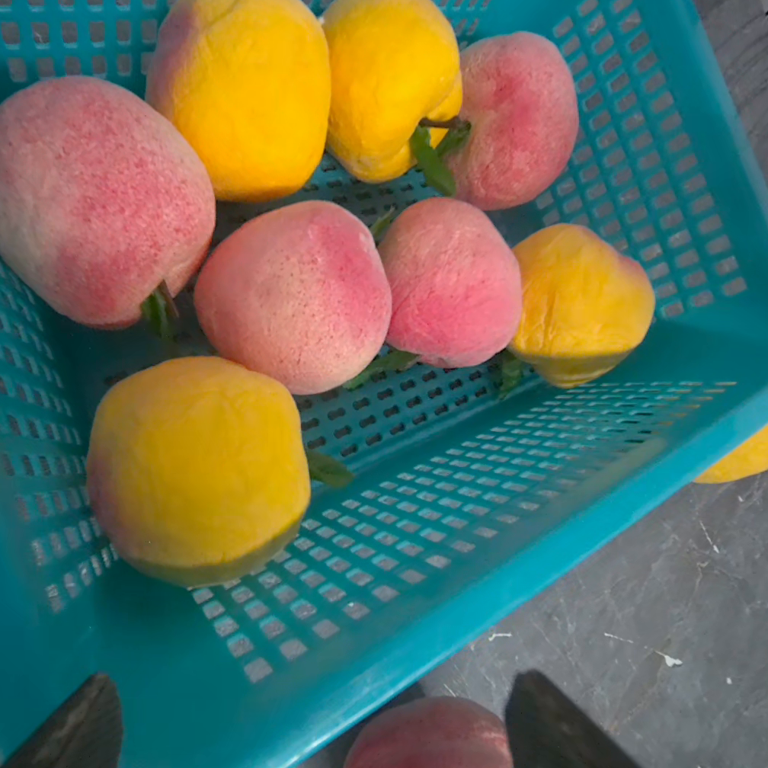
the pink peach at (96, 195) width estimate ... 65 millimeters
